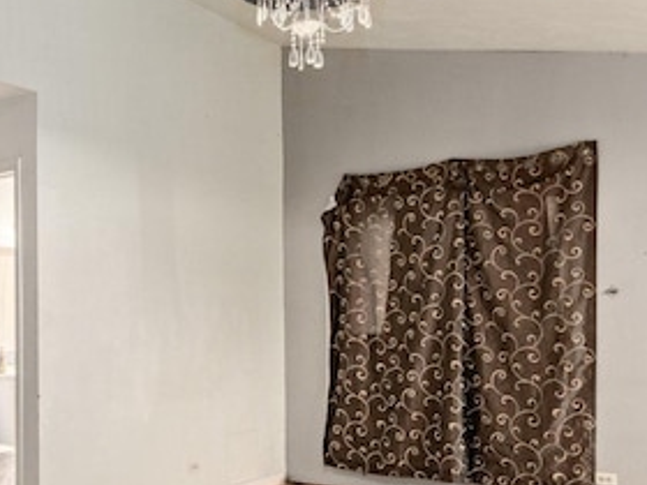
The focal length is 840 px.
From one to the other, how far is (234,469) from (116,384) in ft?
4.88

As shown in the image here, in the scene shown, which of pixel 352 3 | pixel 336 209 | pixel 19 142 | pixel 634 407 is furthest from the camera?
pixel 336 209

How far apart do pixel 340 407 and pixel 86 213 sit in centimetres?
267

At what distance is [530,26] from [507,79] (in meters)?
0.67

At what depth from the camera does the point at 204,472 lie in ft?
18.8

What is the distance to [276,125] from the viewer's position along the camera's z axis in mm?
6980

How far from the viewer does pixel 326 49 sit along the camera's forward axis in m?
6.77

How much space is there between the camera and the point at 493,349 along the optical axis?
601 centimetres

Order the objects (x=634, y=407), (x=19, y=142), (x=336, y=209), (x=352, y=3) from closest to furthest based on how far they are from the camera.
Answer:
(x=352, y=3), (x=19, y=142), (x=634, y=407), (x=336, y=209)

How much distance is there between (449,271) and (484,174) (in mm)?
704

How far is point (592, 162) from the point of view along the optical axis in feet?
19.3

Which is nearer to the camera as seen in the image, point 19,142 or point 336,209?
point 19,142

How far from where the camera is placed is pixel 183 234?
5.76 meters

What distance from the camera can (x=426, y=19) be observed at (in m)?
5.71

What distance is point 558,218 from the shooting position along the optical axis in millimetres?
5938

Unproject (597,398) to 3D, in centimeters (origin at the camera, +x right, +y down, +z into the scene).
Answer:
(176, 104, 577)

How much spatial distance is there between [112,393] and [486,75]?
345cm

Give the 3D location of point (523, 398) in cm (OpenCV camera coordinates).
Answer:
(133, 108, 590)

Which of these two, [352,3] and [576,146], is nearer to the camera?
[352,3]

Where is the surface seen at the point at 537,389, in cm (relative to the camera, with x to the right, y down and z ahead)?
(141, 100, 586)

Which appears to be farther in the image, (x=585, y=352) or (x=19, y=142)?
(x=585, y=352)

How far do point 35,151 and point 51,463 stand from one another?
1.77 meters

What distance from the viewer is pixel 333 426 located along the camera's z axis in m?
6.53
